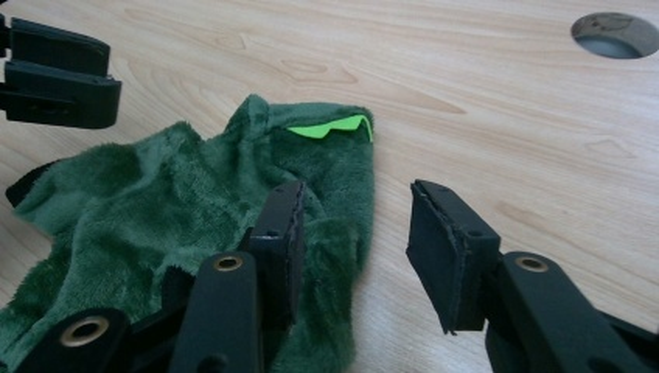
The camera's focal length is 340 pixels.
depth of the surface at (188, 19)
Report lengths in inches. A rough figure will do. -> Roughly 12 inches.
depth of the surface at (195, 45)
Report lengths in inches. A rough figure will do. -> Roughly 11 inches.
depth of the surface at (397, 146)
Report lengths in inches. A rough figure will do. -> Roughly 7 inches.
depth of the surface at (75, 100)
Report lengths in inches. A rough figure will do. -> Roughly 6 inches.
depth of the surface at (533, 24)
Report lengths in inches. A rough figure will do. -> Roughly 9 inches.
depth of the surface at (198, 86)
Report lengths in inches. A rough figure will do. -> Roughly 10 inches.
